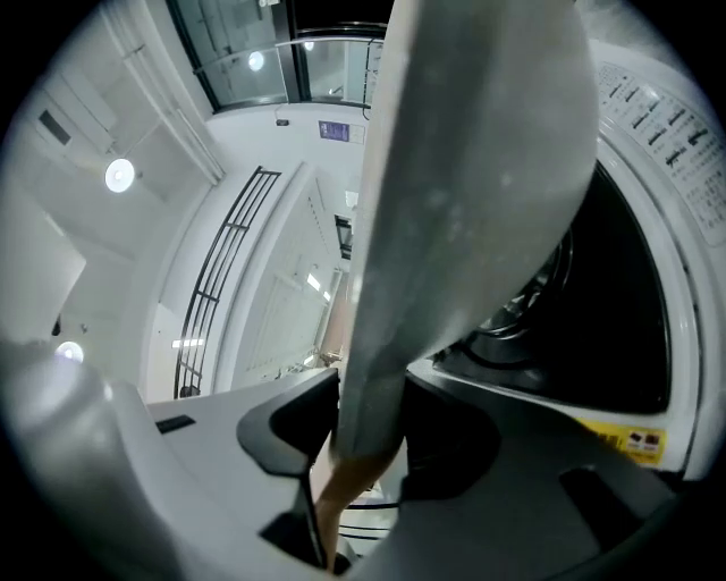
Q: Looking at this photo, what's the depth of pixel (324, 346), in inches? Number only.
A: 235.4
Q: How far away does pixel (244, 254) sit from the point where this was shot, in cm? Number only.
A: 217.8
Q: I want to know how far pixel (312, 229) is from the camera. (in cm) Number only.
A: 425.3
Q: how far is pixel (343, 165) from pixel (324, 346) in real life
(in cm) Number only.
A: 554.9
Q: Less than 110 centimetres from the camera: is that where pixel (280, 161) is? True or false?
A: False
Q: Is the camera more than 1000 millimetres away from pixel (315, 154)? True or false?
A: True
